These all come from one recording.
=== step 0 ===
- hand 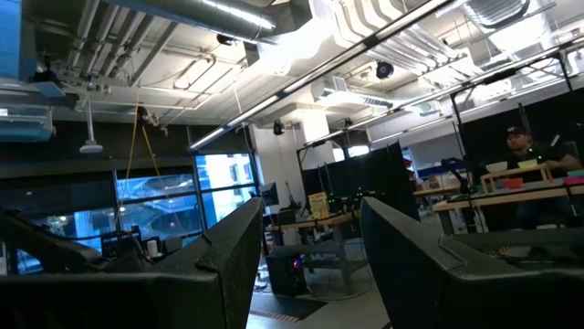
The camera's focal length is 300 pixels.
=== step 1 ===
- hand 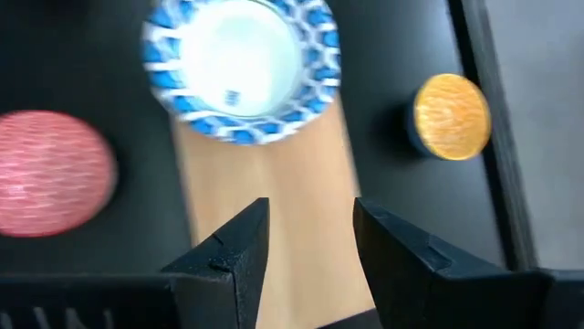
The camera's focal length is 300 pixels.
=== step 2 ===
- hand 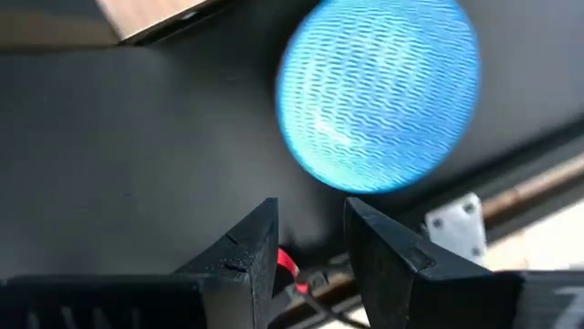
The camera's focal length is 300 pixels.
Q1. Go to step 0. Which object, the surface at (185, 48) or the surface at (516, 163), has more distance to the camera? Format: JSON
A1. {"estimate": "surface at (185, 48)"}

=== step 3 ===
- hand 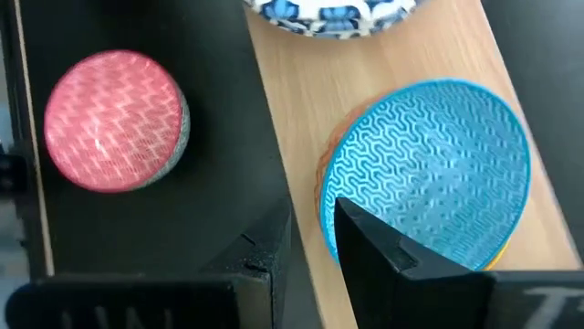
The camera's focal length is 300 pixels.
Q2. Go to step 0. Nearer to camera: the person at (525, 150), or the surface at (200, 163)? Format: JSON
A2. {"estimate": "person at (525, 150)"}

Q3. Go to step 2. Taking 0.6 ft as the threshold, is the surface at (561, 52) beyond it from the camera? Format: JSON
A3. {"estimate": true}

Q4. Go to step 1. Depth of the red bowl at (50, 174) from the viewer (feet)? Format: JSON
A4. {"estimate_ft": 0.9}

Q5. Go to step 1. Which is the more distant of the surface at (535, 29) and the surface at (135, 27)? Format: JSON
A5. {"estimate": "surface at (535, 29)"}

